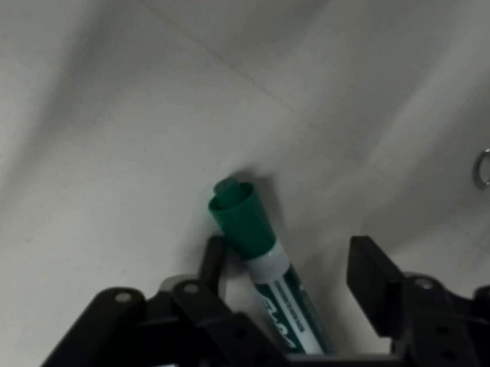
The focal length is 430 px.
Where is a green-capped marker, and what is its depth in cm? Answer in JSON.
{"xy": [283, 291], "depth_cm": 15.9}
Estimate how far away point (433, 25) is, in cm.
14.5
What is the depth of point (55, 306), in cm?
16.4
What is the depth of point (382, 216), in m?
0.173
